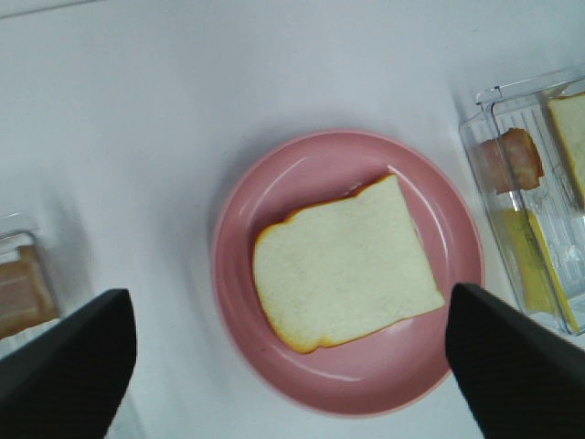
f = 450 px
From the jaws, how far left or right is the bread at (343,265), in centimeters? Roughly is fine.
4 centimeters to the right
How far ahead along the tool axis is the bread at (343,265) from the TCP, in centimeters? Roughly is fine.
about 19 centimeters
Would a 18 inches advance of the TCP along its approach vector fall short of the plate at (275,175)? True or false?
false
